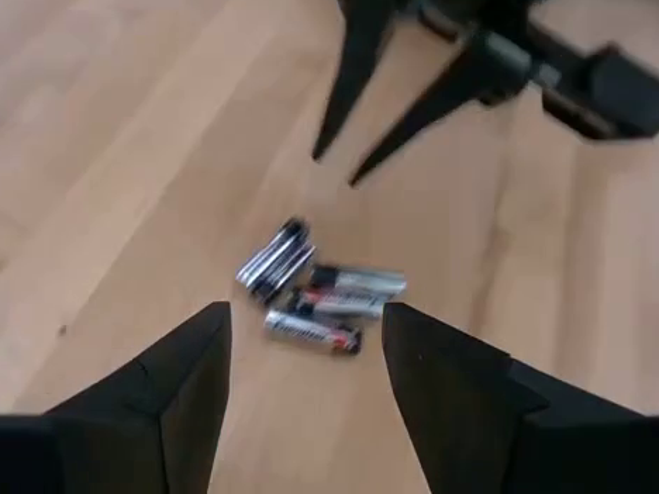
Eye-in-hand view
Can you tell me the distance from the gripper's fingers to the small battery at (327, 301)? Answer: 130 mm
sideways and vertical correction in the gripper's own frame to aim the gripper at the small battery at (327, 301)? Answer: right by 18 mm, then down by 53 mm
